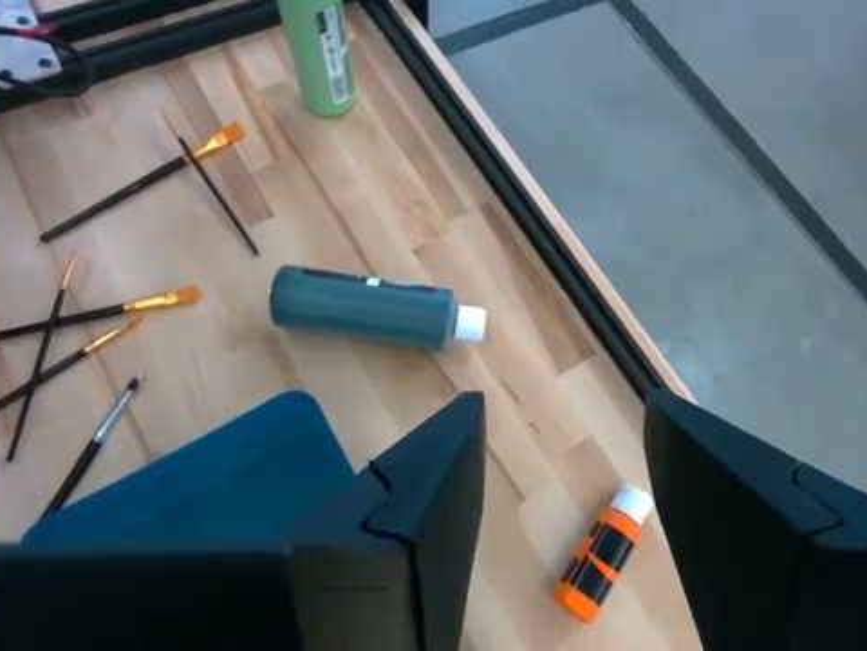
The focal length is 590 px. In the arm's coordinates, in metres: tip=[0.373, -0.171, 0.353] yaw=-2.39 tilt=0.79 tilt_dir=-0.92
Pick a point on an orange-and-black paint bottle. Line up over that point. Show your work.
Orange-and-black paint bottle: pixel (591, 572)
Where the gripper would land: (488, 544)
Gap right in the picture ≈ 0.071 m
Gap up in the picture ≈ -0.020 m
Picture right, in the arm's axes = (cos(yaw), sin(yaw)) = (cos(-2.39), sin(-2.39)) = (-0.731, -0.683)
Picture up, in the arm's axes = (-sin(yaw), cos(yaw)) = (0.683, -0.731)
Move = gap right × picture right + gap up × picture up = 0.071 × (-0.731, -0.683) + (-0.020) × (0.683, -0.731) = (-0.066, -0.034) m
Target = tip + move = (0.373, -0.171) + (-0.066, -0.034) = (0.307, -0.205) m
Length of the move = √((-0.066)² + (-0.034)²) = 0.074 m
Lined up before moving (within 0.02 m)? 0.074 ≥ 0.02, so no
